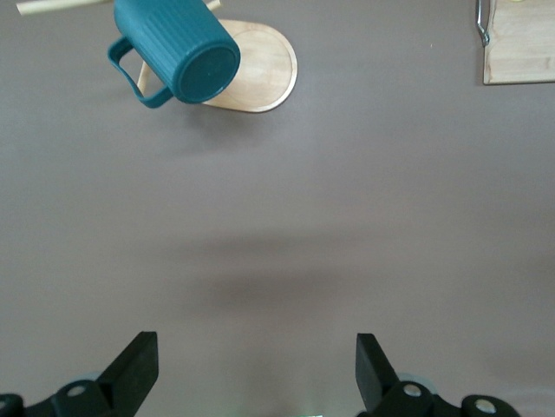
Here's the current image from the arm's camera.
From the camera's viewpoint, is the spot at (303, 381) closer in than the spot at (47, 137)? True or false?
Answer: False.
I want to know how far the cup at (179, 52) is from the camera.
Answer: The camera is 292 millimeters from the cup at (179, 52).
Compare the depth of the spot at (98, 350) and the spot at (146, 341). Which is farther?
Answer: The spot at (98, 350) is the farther one.
